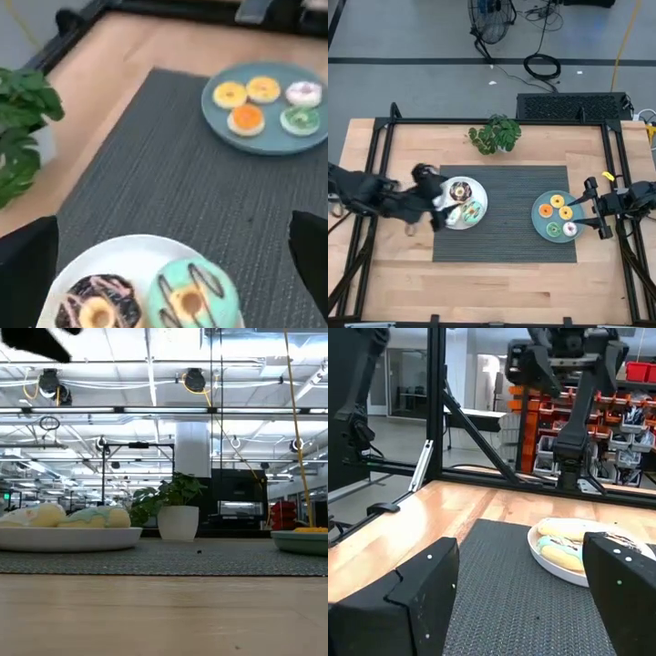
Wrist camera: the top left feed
### To get my fingers lined up with the mint donut at (188, 300), which way and how far do I move sideways (inches)?
Right 1.2in.

### Estimate the straight-line distance from the gripper tips to the chocolate donut at (97, 311). (in inches)
9.1in.

### Would a 2.3in advance of the TCP along its approach vector fall short of the mint donut at (188, 300)? Write 1 for yes and 0 for no.
1

